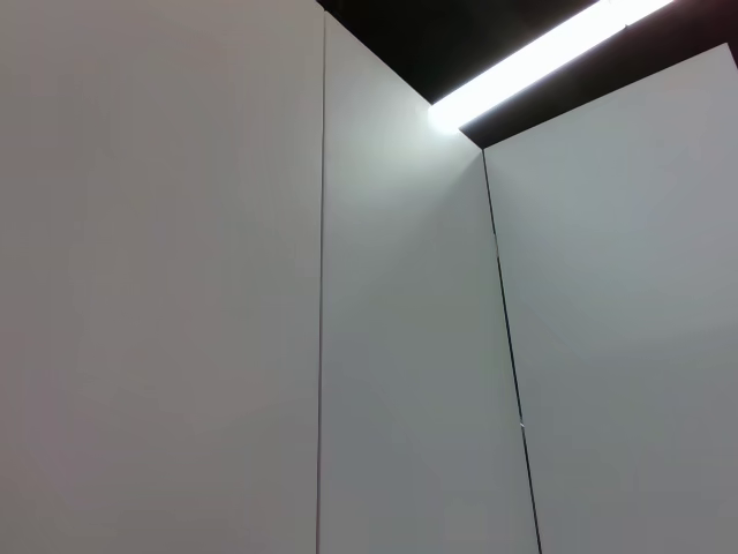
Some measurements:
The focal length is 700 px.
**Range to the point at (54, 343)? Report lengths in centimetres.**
47.4 centimetres

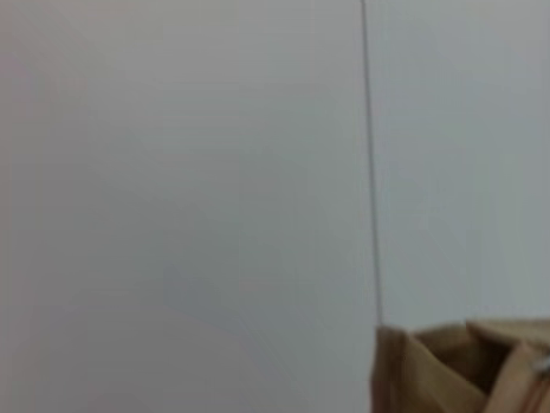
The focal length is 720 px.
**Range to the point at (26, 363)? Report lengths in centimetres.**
45.0 centimetres

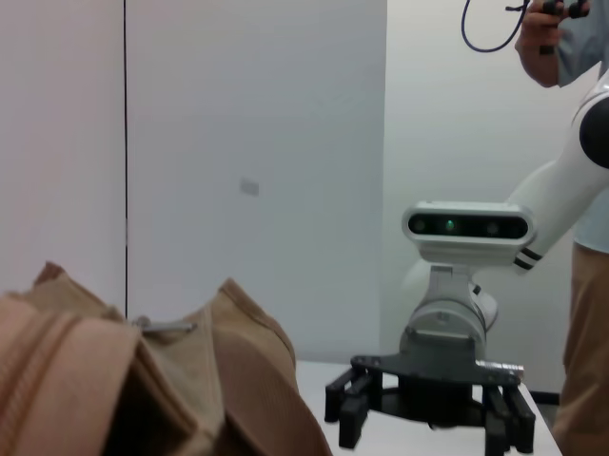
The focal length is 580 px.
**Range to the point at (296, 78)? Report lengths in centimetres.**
84.9 centimetres

